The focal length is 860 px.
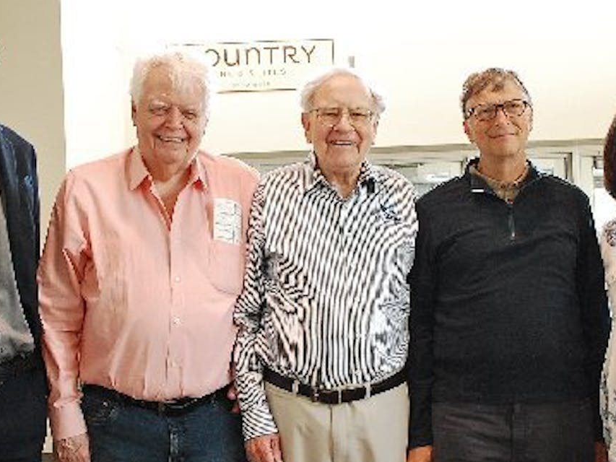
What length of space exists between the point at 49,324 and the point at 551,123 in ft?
24.6

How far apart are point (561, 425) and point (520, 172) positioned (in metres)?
0.67

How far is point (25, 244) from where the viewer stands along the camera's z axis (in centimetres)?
212

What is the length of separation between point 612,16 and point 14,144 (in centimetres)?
780

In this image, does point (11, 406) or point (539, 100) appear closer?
point (11, 406)

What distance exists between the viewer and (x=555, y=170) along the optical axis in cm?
912

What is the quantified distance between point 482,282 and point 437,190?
30 centimetres

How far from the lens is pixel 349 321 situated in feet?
7.04

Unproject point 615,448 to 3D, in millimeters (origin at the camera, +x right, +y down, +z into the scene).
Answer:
(802, 567, 2219)

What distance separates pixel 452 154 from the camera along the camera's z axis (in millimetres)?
8961

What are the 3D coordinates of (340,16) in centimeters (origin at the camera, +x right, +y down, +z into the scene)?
(32, -212, 868)

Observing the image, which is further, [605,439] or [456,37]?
[456,37]

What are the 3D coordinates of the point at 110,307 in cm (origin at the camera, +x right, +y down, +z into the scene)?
(-49, 19, 214)

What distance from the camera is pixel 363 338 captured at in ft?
7.07

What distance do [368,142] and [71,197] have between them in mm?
777

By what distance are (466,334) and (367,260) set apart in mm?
323

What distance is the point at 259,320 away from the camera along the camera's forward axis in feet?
7.40

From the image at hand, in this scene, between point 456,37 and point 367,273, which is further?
point 456,37

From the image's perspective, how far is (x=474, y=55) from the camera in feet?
28.7

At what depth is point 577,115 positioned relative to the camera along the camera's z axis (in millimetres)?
8822

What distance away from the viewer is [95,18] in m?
6.74
